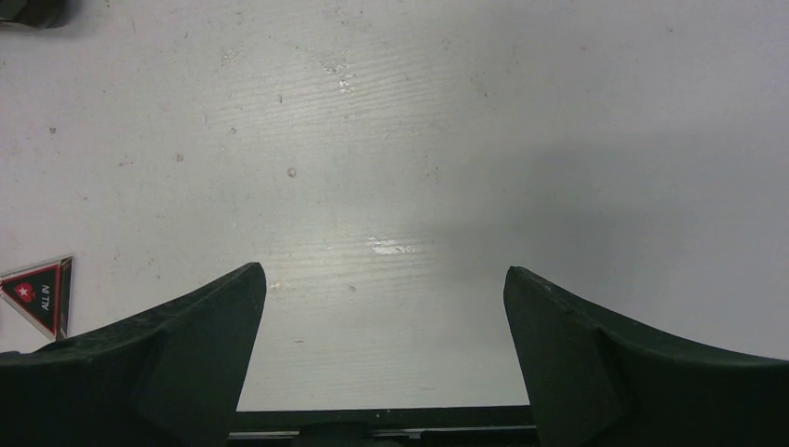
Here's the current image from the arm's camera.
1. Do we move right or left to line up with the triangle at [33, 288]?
Hmm, left.
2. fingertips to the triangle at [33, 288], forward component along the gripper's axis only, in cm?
About 7.2 cm along the axis.
